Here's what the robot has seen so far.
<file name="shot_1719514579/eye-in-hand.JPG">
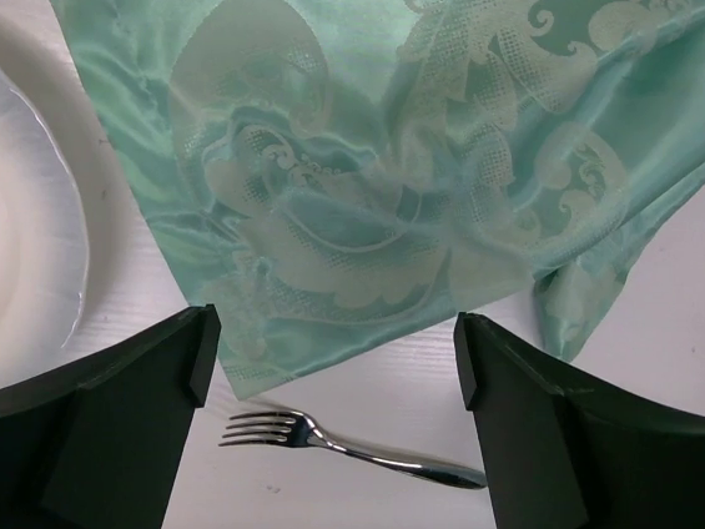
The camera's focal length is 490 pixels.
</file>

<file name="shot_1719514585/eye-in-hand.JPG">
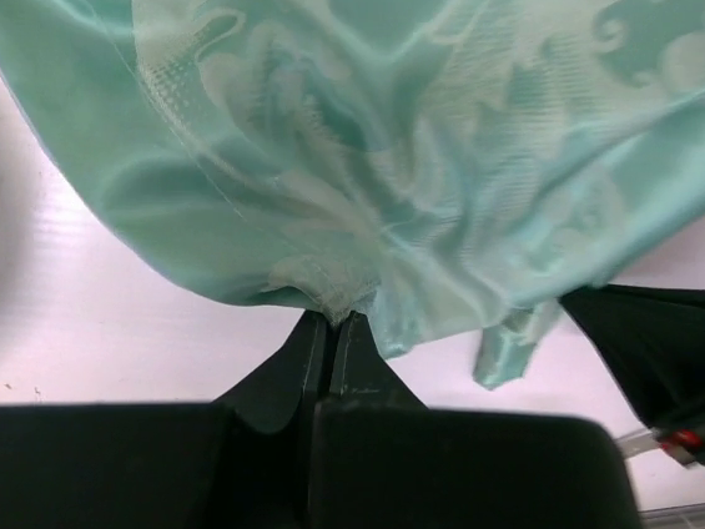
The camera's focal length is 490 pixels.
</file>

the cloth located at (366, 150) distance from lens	7.7 in.
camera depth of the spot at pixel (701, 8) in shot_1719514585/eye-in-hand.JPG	8.4 in.
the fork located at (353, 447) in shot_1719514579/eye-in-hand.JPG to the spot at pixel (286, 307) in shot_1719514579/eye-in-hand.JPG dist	4.4 in.
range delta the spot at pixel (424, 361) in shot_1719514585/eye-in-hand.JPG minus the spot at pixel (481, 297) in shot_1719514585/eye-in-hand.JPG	2.1 in.
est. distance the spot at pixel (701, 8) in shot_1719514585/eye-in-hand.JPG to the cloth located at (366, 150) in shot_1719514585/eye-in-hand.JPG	6.4 in.
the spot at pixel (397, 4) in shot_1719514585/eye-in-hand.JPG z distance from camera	7.1 in.
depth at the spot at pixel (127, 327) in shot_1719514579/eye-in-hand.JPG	10.6 in.
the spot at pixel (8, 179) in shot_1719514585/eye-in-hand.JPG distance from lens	6.9 in.
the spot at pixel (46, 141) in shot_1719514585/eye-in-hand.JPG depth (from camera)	6.6 in.
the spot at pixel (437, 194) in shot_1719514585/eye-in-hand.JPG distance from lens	8.3 in.
